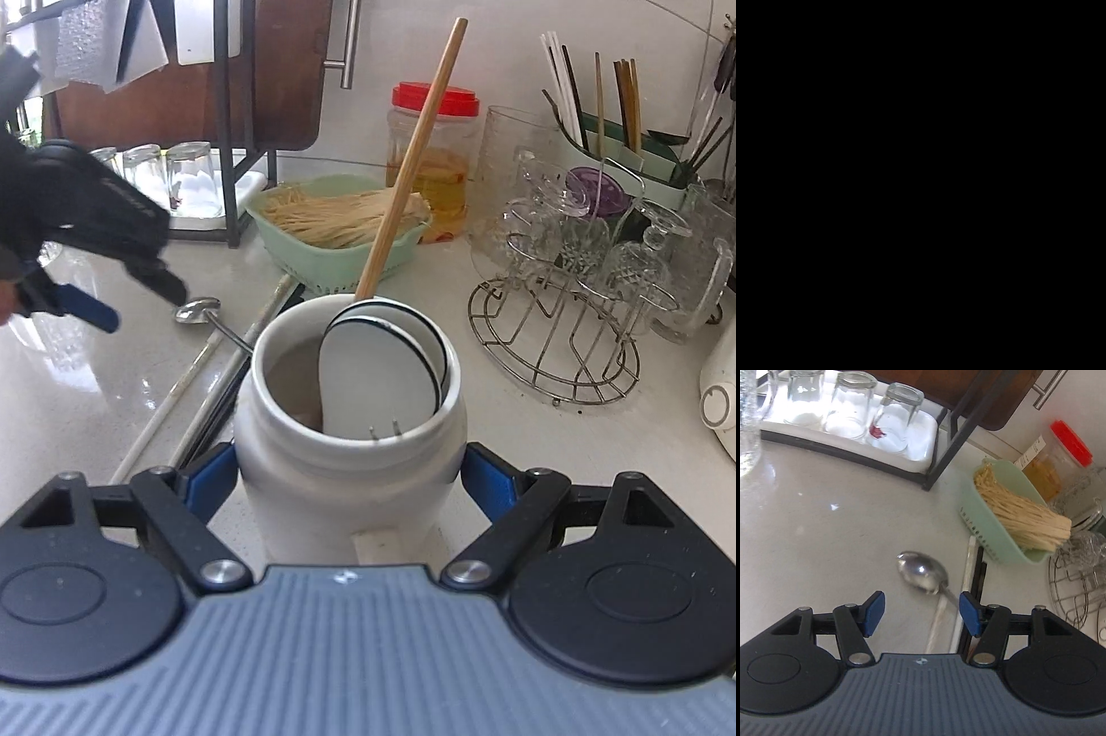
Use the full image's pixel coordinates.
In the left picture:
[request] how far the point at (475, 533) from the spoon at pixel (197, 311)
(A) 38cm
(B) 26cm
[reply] B
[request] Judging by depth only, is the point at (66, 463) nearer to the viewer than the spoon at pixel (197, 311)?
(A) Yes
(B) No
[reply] A
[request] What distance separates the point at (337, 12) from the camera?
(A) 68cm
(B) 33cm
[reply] B
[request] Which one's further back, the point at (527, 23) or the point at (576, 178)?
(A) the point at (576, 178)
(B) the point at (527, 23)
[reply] B
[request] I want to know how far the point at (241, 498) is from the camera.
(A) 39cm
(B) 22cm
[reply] B
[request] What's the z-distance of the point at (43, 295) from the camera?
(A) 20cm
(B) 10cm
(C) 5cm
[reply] A
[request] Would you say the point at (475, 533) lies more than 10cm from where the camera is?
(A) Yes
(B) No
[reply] A
